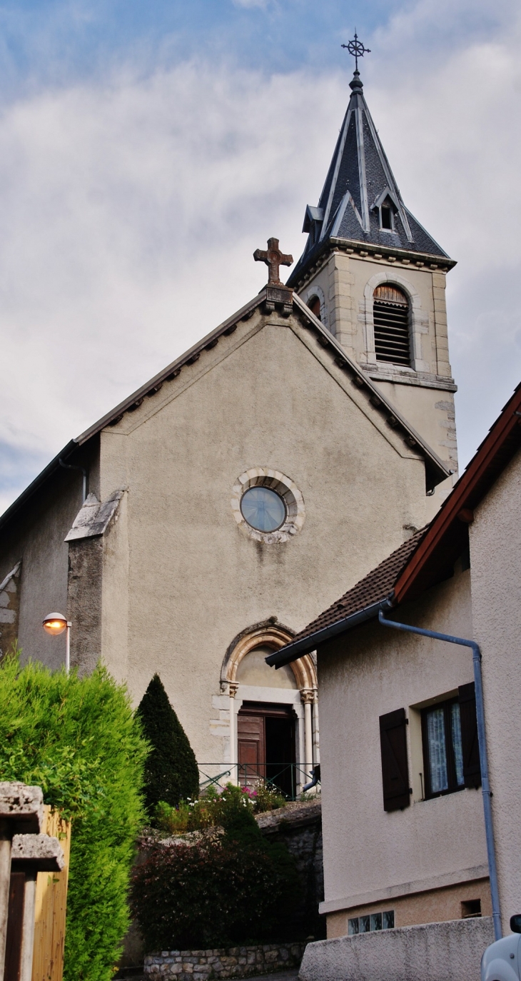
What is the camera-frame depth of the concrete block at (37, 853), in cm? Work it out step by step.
Edge pixels: (10, 853), (63, 853)
True span across the view ≈ 30.0 cm
Apparent span = 63 − 10 = 53 px
Focal length ≈ 1240 px
Depth = focal length × true span / apparent span = 1240 × 30.0 / 53 = 701.9 cm
